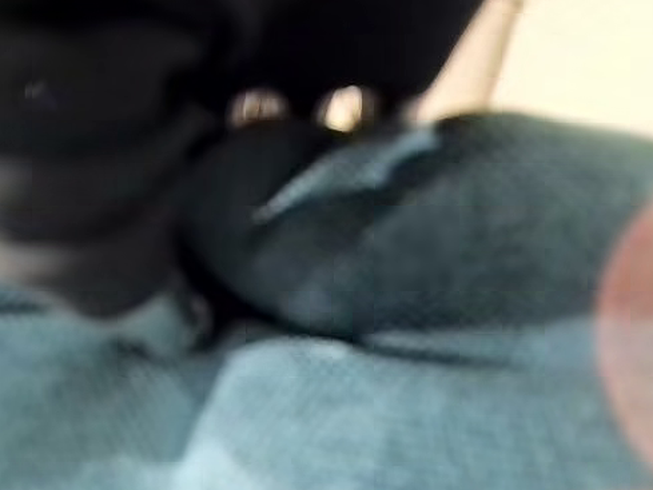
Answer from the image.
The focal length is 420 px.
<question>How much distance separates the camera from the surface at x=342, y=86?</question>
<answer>3.1 inches.</answer>
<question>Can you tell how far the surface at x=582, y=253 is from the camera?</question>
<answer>2.6 inches.</answer>
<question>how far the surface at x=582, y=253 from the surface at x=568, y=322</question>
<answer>0.4 inches.</answer>
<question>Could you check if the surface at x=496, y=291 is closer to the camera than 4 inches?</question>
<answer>Yes.</answer>
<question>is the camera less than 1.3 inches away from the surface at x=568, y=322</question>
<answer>No.</answer>
